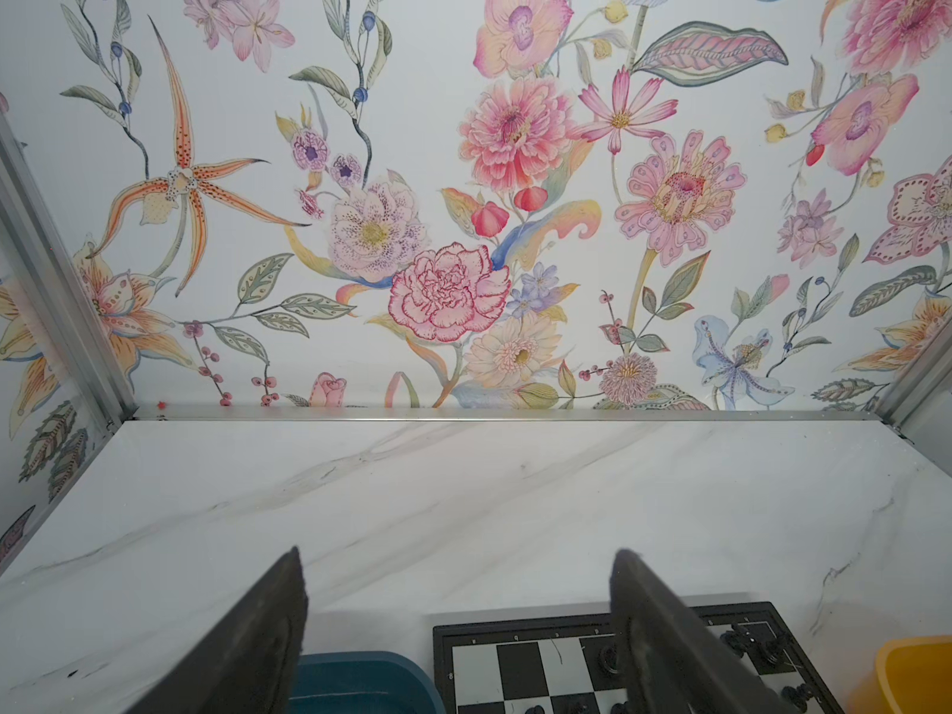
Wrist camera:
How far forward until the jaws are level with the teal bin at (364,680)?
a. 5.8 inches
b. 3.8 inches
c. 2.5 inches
b

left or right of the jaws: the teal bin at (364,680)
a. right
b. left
b

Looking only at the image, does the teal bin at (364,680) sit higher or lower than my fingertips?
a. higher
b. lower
b

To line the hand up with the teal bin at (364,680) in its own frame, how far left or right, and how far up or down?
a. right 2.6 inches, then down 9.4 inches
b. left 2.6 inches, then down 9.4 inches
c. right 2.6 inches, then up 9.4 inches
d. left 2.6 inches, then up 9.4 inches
b

